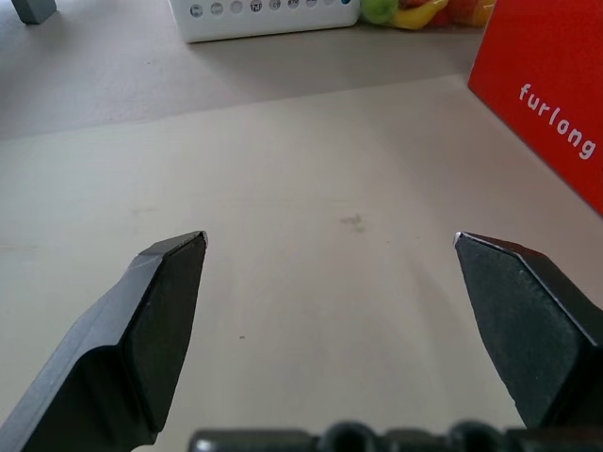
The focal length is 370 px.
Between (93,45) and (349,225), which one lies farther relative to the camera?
(93,45)

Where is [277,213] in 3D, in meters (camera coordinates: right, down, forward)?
(-0.011, -0.007, 0.171)

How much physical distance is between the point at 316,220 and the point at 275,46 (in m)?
0.18

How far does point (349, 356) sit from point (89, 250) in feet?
0.38

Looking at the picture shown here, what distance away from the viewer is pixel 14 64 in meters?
0.27

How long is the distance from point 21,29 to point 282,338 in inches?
14.08

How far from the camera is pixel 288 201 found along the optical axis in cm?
17.5

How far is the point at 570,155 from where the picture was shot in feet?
0.59

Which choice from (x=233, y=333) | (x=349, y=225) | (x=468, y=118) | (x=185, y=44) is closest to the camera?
(x=233, y=333)

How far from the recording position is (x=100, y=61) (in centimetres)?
27.0

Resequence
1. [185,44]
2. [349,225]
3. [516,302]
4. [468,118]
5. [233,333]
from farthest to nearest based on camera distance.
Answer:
[185,44]
[468,118]
[349,225]
[233,333]
[516,302]

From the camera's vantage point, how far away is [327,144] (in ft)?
0.67

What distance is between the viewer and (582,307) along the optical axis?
2.52 inches

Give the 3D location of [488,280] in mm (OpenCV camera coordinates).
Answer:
(44, 12, 88)

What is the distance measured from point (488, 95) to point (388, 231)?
5.13 inches

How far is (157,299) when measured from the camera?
0.07 meters

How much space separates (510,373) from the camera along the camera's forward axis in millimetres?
77

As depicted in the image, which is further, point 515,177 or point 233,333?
point 515,177

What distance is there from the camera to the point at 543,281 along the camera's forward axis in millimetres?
70

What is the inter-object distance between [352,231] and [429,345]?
57 mm

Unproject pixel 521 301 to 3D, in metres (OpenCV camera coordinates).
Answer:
(0.044, 0.015, 0.075)

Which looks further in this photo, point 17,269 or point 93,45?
point 93,45

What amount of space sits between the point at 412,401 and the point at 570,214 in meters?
0.12
